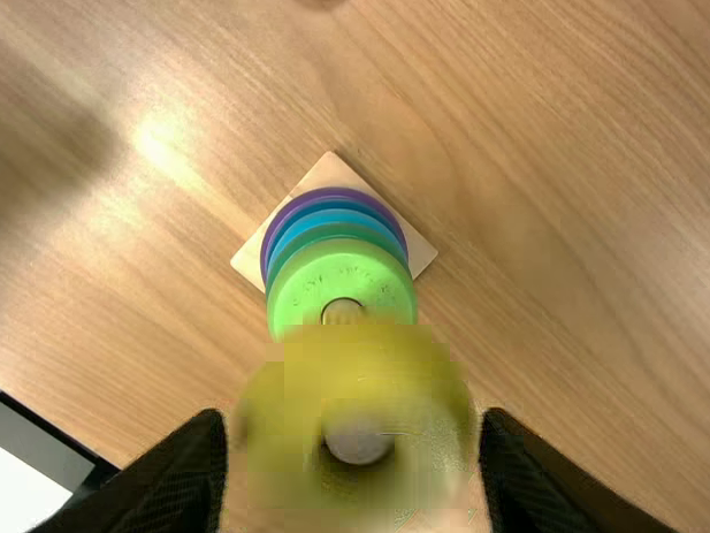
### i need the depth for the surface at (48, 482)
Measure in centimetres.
29.8 centimetres

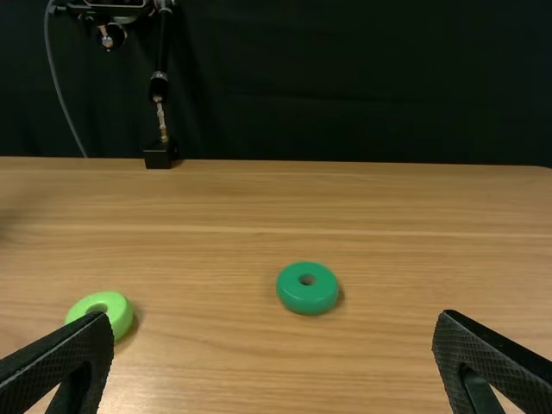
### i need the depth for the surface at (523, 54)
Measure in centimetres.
60.2 centimetres

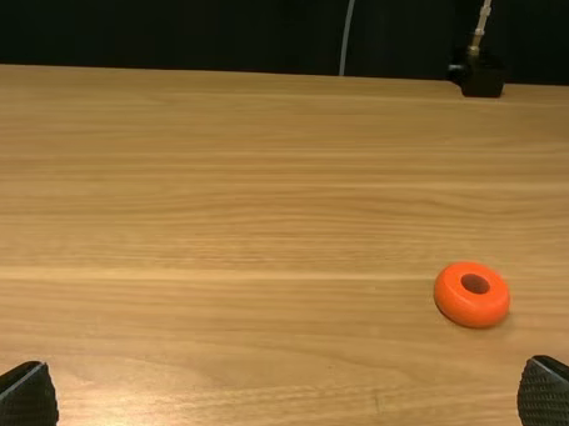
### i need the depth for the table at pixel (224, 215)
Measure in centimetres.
36.0 centimetres

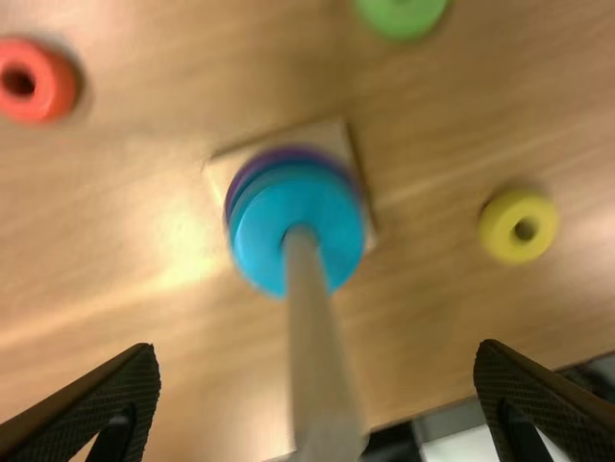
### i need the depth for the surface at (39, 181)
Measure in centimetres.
22.8 centimetres

